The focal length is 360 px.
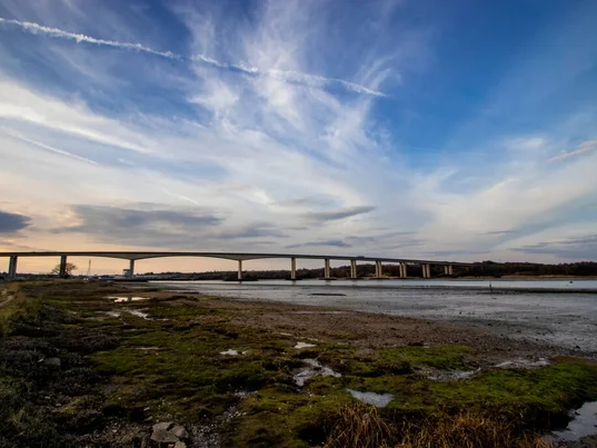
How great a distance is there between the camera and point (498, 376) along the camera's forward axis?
11.3 m

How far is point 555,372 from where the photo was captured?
38.4 feet

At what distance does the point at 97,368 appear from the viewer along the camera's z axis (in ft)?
36.2

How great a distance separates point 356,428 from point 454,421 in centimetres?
190

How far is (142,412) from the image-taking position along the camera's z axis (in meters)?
7.83

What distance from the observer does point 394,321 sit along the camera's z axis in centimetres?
2618

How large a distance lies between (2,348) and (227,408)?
26.4 feet

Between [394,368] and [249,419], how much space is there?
20.0 feet

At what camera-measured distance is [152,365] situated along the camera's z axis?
1167 cm

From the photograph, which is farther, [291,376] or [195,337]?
[195,337]

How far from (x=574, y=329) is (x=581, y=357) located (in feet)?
31.4

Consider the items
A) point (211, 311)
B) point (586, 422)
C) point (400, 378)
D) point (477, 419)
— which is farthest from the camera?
point (211, 311)

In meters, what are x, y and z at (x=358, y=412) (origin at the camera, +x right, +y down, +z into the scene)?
(1.18, 3.73, 7.00)

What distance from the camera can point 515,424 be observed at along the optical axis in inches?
301

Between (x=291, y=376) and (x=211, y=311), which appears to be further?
(x=211, y=311)

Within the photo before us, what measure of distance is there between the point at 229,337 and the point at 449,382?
10.7m

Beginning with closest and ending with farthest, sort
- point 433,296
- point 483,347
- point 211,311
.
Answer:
1. point 483,347
2. point 211,311
3. point 433,296

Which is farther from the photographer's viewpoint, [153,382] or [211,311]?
[211,311]

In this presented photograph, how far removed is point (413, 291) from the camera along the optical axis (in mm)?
76970

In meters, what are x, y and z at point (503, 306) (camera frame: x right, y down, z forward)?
(22.84, 9.26, 39.91)

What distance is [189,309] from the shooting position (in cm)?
3144

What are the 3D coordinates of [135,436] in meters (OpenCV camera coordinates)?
(-3.07, 3.99, 6.66)

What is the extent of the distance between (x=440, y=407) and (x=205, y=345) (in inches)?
404
